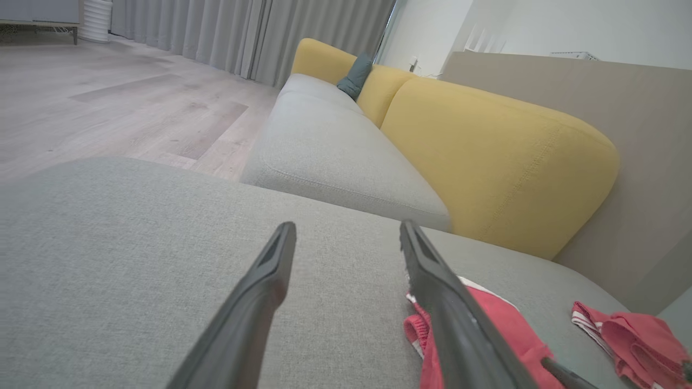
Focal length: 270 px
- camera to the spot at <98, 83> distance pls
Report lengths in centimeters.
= 150
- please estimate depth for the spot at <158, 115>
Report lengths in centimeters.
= 140
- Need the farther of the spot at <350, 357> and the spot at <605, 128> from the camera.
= spot at <605, 128>
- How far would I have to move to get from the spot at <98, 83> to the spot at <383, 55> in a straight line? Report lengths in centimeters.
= 269
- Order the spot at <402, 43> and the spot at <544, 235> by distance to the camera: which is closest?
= spot at <544, 235>
